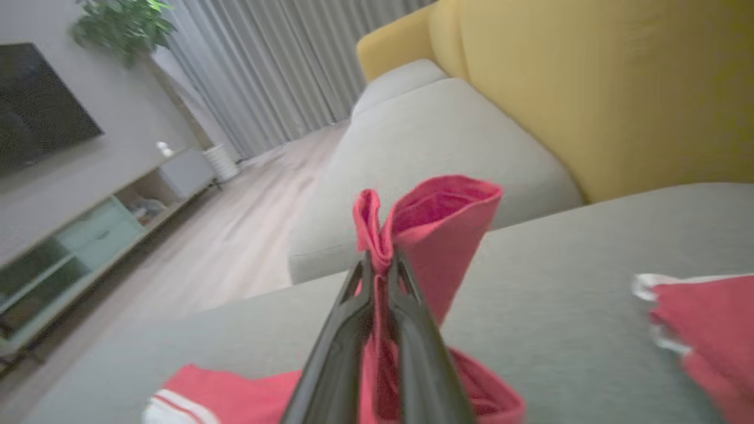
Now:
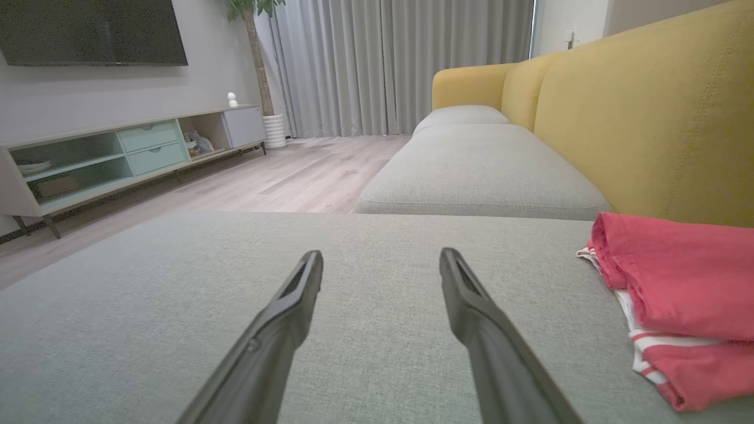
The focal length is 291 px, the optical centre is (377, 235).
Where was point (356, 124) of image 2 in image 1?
[301, 123]
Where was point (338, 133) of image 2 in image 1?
[286, 138]
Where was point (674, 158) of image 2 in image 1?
[621, 100]
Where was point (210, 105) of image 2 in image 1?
[143, 163]
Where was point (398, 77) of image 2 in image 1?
[323, 60]
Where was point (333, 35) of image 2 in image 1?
[240, 41]
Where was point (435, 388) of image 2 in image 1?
out of view
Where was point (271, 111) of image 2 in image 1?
[209, 143]
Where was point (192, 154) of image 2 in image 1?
[145, 222]
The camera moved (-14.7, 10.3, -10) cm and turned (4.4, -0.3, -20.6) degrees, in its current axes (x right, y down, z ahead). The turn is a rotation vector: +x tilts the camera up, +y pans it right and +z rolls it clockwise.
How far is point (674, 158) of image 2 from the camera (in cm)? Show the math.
In image 1: (621, 100)
Lens distortion: too large to triangulate
Depth ≈ 45.6 cm
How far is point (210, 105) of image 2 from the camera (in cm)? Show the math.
In image 1: (143, 163)
Lens distortion: small
Corrected for the turn = (143, 163) rotated by (-4.4, 0.3, 20.6) degrees = (187, 111)
Disparity in x = 187 - 210 = -23 px
Pixels from centre = 187 - 377 = -190 px
Depth = (focal length · move right - pixels from centre · move ahead) / disparity = (291 · (-14.7) - (-190) · (-10)) / (-23) = (-4277.7 - 1900) / (-23) = -6177.7 / (-23) = 268.6 cm
